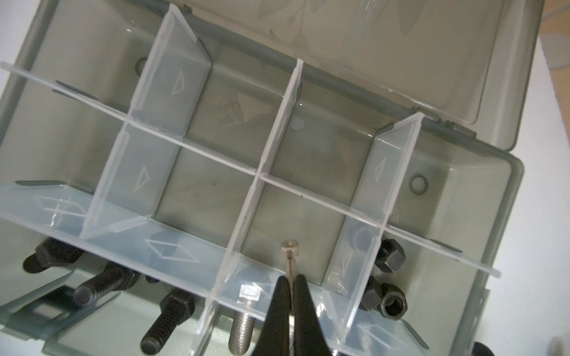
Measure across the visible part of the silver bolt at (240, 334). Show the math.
Actual size ≈ 1.5 cm
Edges: (230, 332), (251, 337)
Size in pixels = √((251 - 230)² + (337 - 332)²) = 22 px
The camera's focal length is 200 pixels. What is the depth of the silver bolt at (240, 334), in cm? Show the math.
Distance from the camera = focal length · actual size / size in pixels = 200 · 1.5 / 22 = 13.6 cm
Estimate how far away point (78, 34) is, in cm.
12.9
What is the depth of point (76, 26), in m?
0.126
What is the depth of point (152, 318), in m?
0.150
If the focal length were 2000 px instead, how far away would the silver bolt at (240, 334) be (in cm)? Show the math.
Distance from the camera = focal length · actual size / size in pixels = 2000 · 1.5 / 22 = 136.4 cm
